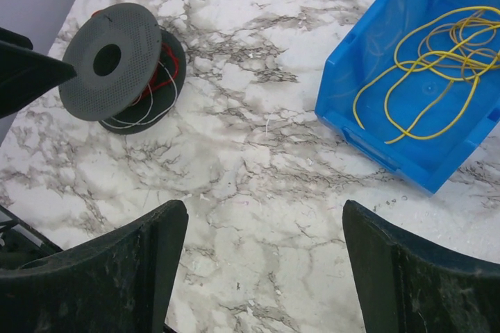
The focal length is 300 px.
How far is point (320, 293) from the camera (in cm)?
35.0
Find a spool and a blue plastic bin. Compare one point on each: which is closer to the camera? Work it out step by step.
Spool: at (123, 53), depth ≈ 44.9 cm
Blue plastic bin: at (363, 55), depth ≈ 31.9 cm
Depths: 31.9 < 44.9
Answer: blue plastic bin
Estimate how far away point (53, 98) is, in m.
0.580
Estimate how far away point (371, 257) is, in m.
0.104
